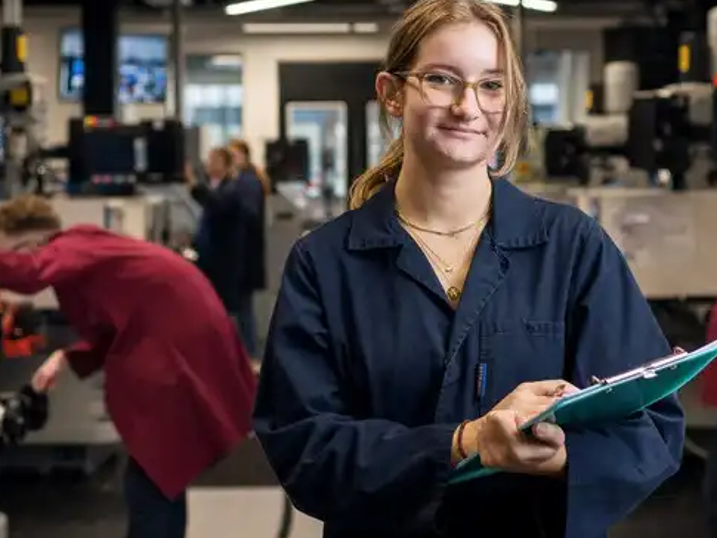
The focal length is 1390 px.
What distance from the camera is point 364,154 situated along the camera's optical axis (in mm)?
16569

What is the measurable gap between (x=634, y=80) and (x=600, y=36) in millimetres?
7294

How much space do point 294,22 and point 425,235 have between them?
1450 cm

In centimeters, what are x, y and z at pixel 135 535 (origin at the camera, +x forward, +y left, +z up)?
(397, 63, -75)

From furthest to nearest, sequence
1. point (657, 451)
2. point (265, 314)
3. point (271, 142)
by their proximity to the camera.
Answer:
point (271, 142), point (265, 314), point (657, 451)

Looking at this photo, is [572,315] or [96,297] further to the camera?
[96,297]

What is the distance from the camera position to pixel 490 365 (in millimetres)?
1694

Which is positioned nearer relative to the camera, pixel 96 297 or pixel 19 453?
pixel 96 297

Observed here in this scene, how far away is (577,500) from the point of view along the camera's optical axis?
1.59 meters

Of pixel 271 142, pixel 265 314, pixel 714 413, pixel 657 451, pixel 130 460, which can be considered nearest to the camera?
pixel 657 451

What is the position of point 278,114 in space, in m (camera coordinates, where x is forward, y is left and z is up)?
(16.87, 0.96, 1.87)

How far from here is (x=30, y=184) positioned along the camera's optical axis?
7.11m

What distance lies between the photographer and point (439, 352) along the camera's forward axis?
5.57 feet

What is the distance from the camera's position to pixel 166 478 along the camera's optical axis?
3929 mm

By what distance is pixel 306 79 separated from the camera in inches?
664

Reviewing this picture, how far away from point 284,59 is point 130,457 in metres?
13.2

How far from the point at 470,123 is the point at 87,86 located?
1264cm

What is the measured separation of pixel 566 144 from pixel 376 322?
266 inches

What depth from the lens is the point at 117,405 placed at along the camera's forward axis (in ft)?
13.2

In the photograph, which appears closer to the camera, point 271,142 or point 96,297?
point 96,297

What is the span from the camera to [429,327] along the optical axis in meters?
1.70

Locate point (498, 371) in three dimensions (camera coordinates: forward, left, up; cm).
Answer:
(170, -17, -13)

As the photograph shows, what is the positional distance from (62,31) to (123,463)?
400 inches
